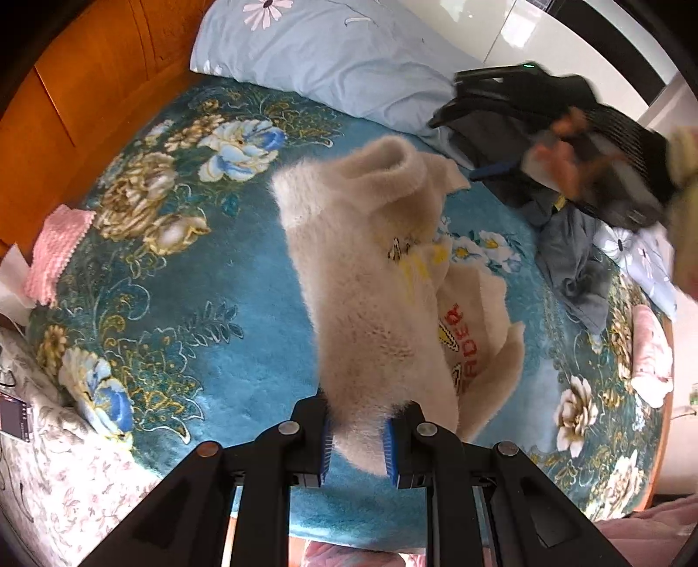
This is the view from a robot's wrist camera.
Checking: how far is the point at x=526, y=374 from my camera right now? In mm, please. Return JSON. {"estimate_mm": 391}
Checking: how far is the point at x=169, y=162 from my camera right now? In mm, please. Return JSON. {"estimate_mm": 422}
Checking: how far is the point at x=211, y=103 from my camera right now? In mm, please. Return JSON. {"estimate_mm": 490}
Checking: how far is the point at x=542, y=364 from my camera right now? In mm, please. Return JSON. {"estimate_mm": 402}
